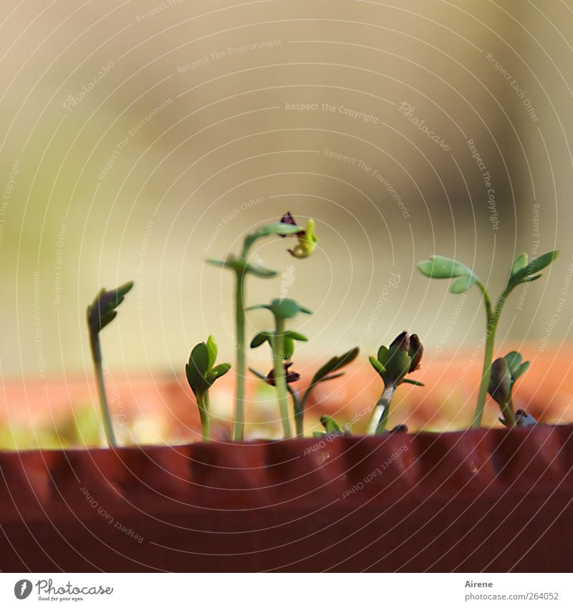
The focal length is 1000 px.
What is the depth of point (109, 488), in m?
0.127
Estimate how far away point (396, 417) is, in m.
0.170
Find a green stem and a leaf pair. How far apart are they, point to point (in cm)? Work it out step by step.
Green stem: pixel (240, 356), depth ≈ 14.9 cm
Leaf pair: pixel (470, 279), depth ≈ 14.0 cm
Offset across the image ≈ 3.5 cm
Depth offset = 14.9 - 14.0 = 0.9 cm
Straight-line distance = sqrt(offset across the image^2 + depth offset^2) = sqrt(3.5^2 + 0.9^2) = 3.6 cm
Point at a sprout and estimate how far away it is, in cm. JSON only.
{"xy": [241, 276], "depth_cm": 13.9}
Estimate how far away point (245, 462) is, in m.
0.129
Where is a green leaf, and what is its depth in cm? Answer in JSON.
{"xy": [443, 268], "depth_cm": 13.9}
